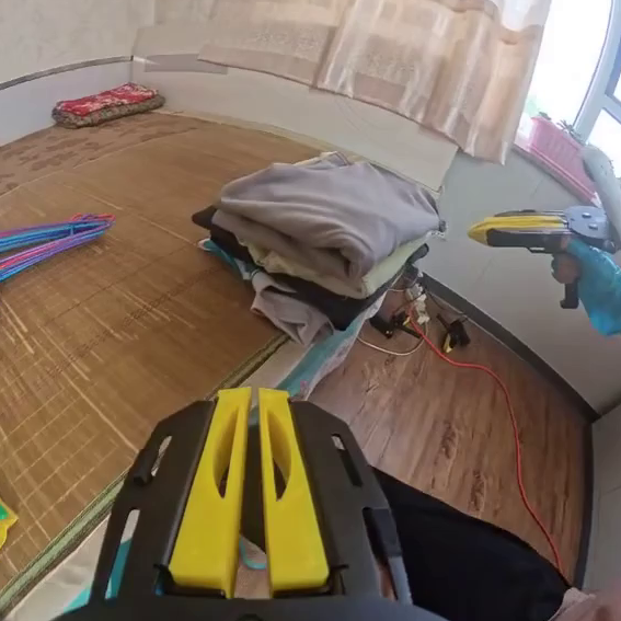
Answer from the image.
Operator: Looking at this photo, what's the depth of the point at (516, 268)?
a. 71 centimetres b. 155 centimetres
Robot: b
Operator: Quick one: depth of the point at (432, 183)?
a. 216 centimetres b. 58 centimetres c. 90 centimetres d. 139 centimetres
Robot: d
Operator: is the point at (342, 392) more distant from the lens than the point at (415, 237)
a. Yes b. No
Robot: a
Operator: For this image, is the camera closer to the point at (513, 510) or not, when compared with the point at (288, 301)?
a. No b. Yes
Robot: a
Operator: Less than 92 centimetres from the camera: is that where the point at (174, 263) is?
a. No b. Yes
Robot: b
Operator: Give me the direct distance from the point at (342, 392) to the point at (432, 183).
a. 105 centimetres b. 231 centimetres c. 156 centimetres
Robot: a
